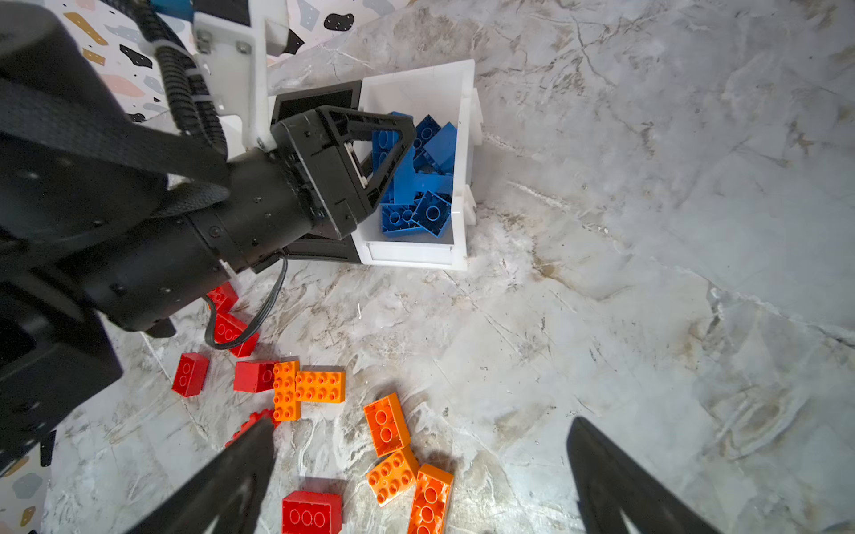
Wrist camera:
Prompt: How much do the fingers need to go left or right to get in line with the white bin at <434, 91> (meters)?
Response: My estimate is 0.018 meters to the right.

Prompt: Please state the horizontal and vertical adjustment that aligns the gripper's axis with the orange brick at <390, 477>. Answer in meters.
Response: Move 0.029 meters to the left and 0.223 meters down.

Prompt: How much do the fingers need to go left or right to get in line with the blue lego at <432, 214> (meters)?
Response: My estimate is 0.013 meters to the right.

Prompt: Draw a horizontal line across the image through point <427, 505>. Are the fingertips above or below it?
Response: In the image, the fingertips are above point <427, 505>.

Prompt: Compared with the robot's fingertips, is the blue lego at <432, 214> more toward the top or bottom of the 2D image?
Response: The blue lego at <432, 214> is closer to the top edge than the robot's fingertips.

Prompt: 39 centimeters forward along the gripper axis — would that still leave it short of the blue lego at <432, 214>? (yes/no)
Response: No.

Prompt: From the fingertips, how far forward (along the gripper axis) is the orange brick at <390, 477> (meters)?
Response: Roughly 0.115 meters ahead of the tips.

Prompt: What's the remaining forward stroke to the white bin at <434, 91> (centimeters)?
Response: Approx. 29.1 centimeters.

